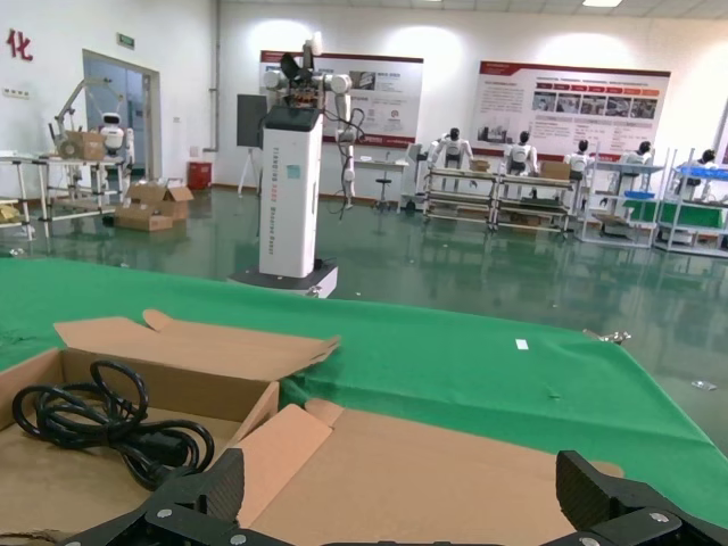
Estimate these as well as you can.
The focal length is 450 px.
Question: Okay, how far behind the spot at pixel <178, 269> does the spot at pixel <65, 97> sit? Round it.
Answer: 1.4 metres

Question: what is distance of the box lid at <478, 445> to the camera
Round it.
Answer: 0.4 metres

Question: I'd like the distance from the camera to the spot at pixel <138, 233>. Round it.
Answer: 4.4 metres

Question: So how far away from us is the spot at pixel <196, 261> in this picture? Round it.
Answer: 3.7 metres

